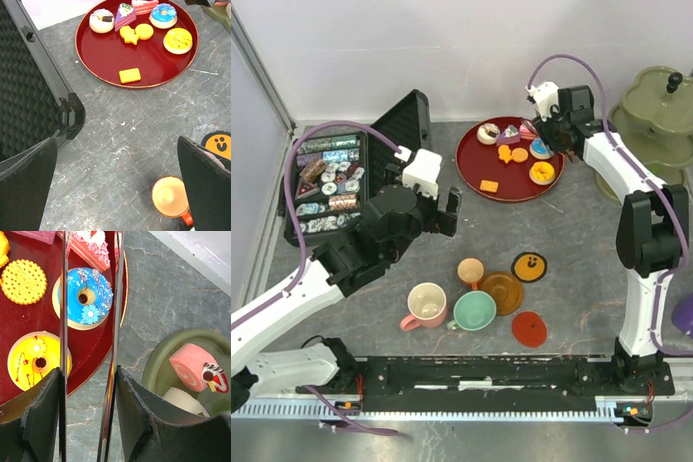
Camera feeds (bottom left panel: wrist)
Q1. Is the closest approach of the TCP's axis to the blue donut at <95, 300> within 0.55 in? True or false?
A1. False

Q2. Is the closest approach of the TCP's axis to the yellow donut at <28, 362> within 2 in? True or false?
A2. False

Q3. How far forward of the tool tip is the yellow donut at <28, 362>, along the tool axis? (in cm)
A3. Approximately 5.1 cm

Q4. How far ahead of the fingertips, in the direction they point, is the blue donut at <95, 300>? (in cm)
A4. Approximately 11.1 cm

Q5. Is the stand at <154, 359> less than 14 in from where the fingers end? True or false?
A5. True

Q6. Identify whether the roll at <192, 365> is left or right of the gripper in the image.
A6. Right

